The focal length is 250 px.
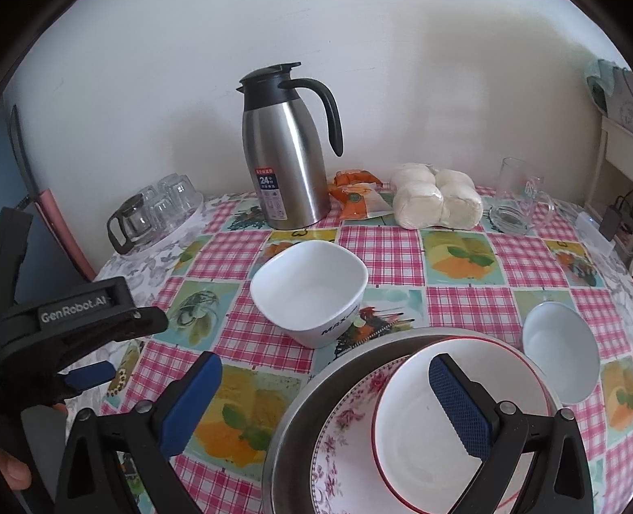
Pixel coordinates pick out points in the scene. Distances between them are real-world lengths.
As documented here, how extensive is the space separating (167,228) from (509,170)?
2.225 ft

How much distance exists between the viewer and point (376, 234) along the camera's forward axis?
0.373 m

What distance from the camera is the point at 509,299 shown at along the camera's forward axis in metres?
0.242

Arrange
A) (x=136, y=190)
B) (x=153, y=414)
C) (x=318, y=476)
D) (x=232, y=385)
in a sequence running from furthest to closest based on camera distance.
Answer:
(x=136, y=190) → (x=232, y=385) → (x=318, y=476) → (x=153, y=414)

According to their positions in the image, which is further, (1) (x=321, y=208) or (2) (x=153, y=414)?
(1) (x=321, y=208)

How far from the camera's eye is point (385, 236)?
36.3 cm

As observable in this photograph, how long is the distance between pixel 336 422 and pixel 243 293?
229mm

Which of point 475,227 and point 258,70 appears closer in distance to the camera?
point 258,70

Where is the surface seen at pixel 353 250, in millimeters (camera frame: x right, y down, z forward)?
(53, -10, 354)

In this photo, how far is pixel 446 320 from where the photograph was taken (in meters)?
0.244

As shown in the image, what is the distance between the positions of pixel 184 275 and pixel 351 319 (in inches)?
11.74

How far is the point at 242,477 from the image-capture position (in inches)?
5.98

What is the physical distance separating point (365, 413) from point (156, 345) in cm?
29.0

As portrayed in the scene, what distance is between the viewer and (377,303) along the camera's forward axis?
280 millimetres

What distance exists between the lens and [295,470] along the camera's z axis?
0.116 m

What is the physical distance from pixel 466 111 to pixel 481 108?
40mm

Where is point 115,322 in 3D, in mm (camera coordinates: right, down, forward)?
(-94, 27, 85)

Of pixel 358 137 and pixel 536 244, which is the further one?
pixel 358 137

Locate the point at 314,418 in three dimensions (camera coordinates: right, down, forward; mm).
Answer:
(-2, 109, 143)

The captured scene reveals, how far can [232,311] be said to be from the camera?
1.016 ft

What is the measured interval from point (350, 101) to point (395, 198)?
258mm

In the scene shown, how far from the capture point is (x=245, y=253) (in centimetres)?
39.2

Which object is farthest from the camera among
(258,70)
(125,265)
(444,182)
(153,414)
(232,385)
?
(125,265)
